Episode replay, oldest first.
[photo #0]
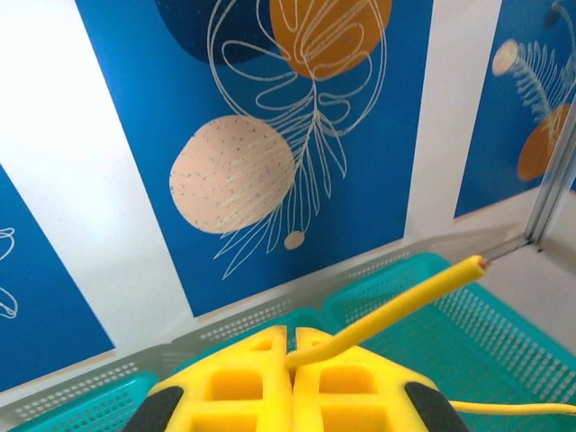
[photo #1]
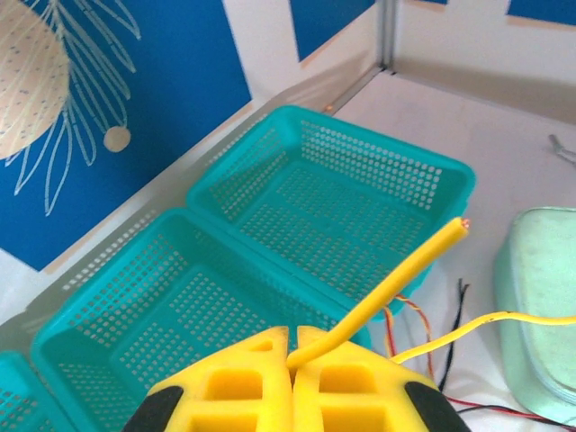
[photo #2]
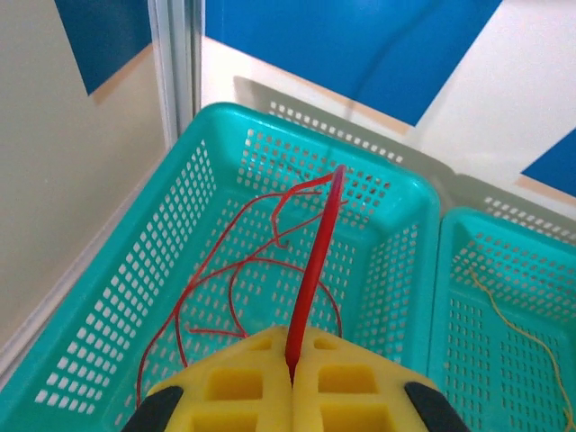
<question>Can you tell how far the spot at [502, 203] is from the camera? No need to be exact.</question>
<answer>42 centimeters.</answer>
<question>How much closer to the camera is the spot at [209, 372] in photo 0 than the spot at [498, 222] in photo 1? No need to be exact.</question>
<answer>47 centimeters.</answer>
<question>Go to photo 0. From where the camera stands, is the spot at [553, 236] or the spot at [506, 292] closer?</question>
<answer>The spot at [506, 292].</answer>
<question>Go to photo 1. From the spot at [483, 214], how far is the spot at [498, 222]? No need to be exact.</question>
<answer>2 centimeters.</answer>
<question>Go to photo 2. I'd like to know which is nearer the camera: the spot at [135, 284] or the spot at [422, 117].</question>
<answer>The spot at [135, 284].</answer>
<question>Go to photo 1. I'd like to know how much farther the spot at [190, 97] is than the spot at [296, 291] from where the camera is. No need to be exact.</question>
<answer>11 centimeters.</answer>
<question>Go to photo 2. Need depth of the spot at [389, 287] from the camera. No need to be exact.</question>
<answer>35 centimeters.</answer>
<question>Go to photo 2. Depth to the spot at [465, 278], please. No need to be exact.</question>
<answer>42 centimeters.</answer>
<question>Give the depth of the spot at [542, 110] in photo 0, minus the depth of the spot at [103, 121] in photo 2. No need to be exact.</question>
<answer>31 centimeters.</answer>
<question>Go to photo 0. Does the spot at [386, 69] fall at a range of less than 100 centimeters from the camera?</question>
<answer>Yes.</answer>
